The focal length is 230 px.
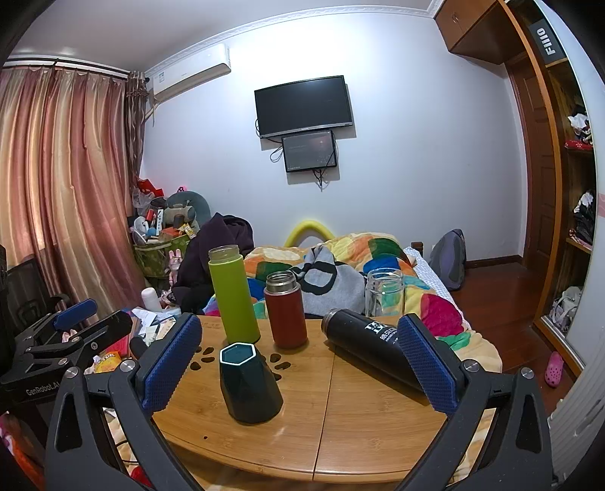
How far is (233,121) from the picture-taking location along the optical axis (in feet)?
5.798

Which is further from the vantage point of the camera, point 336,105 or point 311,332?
point 336,105

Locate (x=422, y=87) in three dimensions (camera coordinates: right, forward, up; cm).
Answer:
(105.4, 138.6, 136.5)

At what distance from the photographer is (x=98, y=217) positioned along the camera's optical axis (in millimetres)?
1415

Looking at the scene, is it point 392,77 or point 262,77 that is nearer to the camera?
point 392,77

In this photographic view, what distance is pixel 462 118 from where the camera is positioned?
1390 millimetres

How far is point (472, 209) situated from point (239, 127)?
7.105ft

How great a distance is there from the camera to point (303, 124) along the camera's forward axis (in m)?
1.636

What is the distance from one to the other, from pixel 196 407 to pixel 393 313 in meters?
0.331

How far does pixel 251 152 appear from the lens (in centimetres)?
183.5

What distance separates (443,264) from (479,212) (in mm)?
672

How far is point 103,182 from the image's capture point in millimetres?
1461

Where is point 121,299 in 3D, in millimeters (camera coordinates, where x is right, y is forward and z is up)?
(-1479, 1532, -412)

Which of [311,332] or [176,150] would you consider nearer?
[311,332]

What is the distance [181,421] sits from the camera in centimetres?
22.2

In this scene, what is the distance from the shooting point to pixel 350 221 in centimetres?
187.2

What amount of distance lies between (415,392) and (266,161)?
1899 mm

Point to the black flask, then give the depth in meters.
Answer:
(372,347), 0.288 meters
